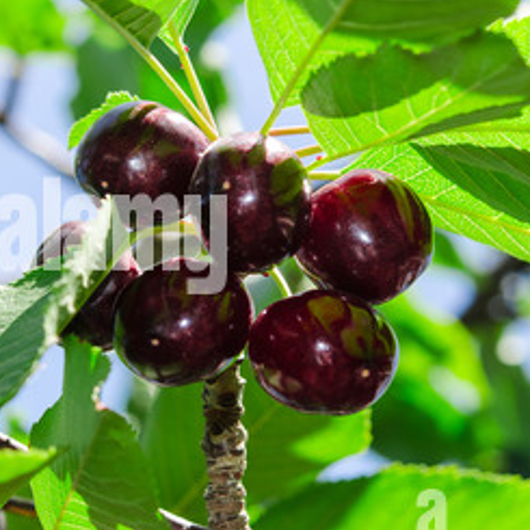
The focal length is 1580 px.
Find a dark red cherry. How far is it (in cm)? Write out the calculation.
Pixel: (323, 353)
Edges: (249, 340), (396, 364)
Apparent span = sqrt((396 - 249)^2 + (364 - 340)^2) = 149 px
True span ≈ 2.5 cm
Distance from the camera = focal length * true span / apparent span = 1580 * 2.5 / 149 = 26.5 cm
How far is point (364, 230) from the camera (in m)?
0.258
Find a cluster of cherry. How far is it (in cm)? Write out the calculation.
Pixel: (249, 236)
Edges: (76, 176), (392, 332)
Apparent span = sqrt((392 - 76)^2 + (332 - 176)^2) = 352 px
True span ≈ 5.8 cm
Distance from the camera = focal length * true span / apparent span = 1580 * 5.8 / 352 = 26.0 cm
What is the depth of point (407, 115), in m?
0.248
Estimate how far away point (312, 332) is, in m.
0.258
